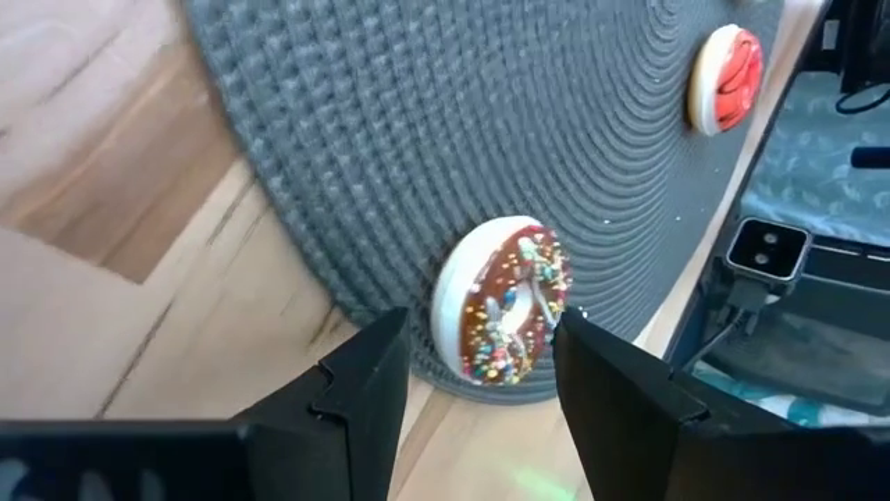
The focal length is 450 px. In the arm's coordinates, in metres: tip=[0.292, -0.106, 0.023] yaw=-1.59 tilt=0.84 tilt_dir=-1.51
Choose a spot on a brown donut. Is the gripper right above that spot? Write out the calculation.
Brown donut: at (502, 319)
Where the gripper would land: (476, 329)
Offset right in the picture ≈ 0.009 m
Offset up in the picture ≈ 0.000 m
Picture right, in the arm's axes = (cos(yaw), sin(yaw)) = (cos(-1.59), sin(-1.59)) = (-0.019, -1.000)
Picture up, in the arm's axes = (-sin(yaw), cos(yaw)) = (1.000, -0.019)
Move = offset right × picture right + offset up × picture up = 0.009 × (-0.019, -1.000) + 0.000 × (1.000, -0.019) = (0.000, -0.009) m
New position = tip + move = (0.292, -0.106) + (0.000, -0.009) = (0.292, -0.115) m
Distance to move = √(0.000² + (-0.009)²) = 0.009 m
Lined up (within 0.02 m)? 0.009 < 0.02, so yes
